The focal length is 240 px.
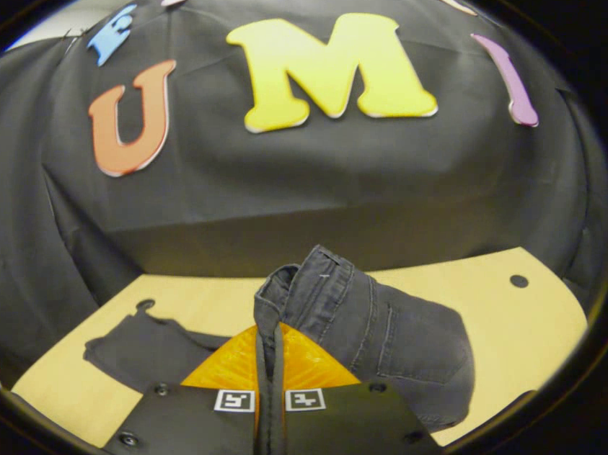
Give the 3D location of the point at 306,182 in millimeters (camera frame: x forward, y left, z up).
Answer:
(621, -10, 139)

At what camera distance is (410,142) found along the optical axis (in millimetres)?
543

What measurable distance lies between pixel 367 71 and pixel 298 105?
236 mm

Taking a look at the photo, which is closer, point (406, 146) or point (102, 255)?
point (406, 146)

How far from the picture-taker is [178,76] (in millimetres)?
511

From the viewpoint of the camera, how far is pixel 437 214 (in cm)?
62.4

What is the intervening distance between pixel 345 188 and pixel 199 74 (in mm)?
608

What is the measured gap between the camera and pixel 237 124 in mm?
580

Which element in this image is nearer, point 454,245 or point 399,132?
point 399,132

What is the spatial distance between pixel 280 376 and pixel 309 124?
622 millimetres

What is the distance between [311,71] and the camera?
0.502 m

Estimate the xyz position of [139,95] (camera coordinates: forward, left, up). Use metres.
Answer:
(0.513, 0.534, 0.529)

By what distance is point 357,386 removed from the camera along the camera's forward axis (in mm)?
66

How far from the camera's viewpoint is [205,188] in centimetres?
64.3

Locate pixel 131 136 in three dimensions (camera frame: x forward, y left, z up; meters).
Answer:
(0.565, 0.568, 0.364)

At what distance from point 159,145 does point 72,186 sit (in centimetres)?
49.7

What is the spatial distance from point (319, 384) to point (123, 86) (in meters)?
1.011

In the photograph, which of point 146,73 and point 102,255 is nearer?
point 146,73

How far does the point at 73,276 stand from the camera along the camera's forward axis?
0.576m

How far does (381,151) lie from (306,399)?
2.024 ft

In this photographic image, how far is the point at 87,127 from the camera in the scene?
520 millimetres
